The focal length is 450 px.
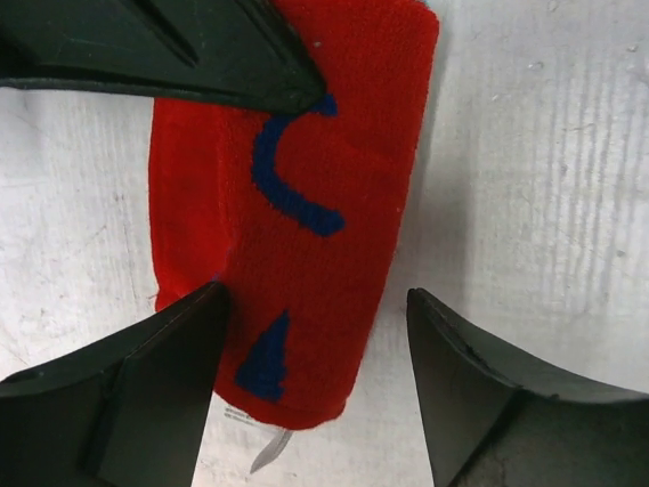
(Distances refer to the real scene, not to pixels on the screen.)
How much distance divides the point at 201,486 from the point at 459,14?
0.781 ft

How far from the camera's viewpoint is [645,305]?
0.149 m

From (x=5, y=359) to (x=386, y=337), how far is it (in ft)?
0.686

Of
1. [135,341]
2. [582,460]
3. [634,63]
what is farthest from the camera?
[634,63]

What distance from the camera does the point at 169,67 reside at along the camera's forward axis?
12.0 cm

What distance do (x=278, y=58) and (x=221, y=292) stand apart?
0.237ft

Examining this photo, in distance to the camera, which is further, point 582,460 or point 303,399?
point 303,399

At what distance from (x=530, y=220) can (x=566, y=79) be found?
0.046 metres

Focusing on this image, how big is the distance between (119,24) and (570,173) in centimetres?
14.1

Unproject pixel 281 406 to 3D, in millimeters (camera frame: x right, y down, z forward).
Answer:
(-15, 56, 153)

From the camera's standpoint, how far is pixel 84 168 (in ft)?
0.649

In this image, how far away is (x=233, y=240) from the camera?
146 mm

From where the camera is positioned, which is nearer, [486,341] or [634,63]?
[486,341]

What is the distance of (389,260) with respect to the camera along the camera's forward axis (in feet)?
0.480

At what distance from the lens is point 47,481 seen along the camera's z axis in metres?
0.063

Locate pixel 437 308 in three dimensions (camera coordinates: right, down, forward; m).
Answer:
(0.030, 0.017, 0.120)

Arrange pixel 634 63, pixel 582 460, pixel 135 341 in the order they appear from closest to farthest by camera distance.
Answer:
1. pixel 582 460
2. pixel 135 341
3. pixel 634 63

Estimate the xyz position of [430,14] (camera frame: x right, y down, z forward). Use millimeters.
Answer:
(29, -63, 123)

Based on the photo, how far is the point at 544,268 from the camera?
0.155 meters

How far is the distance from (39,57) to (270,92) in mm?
61

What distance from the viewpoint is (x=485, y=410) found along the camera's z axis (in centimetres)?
7.5

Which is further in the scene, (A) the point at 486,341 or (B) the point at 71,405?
(A) the point at 486,341

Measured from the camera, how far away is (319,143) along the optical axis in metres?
0.133
